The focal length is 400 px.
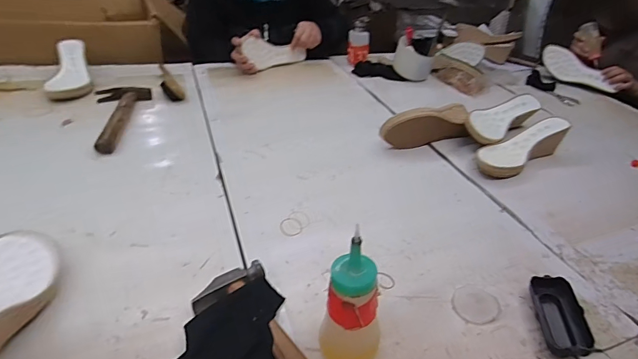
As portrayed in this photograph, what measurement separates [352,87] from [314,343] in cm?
83.6

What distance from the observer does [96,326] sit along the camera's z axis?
47.3 centimetres

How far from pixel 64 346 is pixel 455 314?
1.435 ft

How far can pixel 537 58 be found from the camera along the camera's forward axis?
4.628 feet

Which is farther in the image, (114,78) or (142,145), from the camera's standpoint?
(114,78)

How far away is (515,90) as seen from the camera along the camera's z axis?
114.7cm

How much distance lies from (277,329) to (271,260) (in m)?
0.133

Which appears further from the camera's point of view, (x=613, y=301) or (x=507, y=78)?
(x=507, y=78)

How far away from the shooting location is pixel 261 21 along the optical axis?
55.42 inches

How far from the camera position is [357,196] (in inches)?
27.26

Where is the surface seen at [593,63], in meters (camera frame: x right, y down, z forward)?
(0.872, -0.371, 1.175)

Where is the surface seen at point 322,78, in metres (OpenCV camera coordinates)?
(0.016, -0.297, 1.202)

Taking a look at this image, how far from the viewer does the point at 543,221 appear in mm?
624

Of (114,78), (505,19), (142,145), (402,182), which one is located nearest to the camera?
(402,182)

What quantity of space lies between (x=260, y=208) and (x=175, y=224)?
126 millimetres

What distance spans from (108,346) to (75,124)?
592mm

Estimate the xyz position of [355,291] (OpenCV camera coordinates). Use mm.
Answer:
(35, 104, 362)

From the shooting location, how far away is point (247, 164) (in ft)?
2.566

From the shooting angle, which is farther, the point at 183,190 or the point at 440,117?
the point at 440,117

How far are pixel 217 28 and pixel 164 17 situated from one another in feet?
0.974

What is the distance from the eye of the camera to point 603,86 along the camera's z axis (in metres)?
1.143

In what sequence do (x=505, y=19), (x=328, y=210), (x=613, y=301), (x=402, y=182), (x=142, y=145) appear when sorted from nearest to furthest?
1. (x=613, y=301)
2. (x=328, y=210)
3. (x=402, y=182)
4. (x=142, y=145)
5. (x=505, y=19)

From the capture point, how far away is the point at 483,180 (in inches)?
28.85
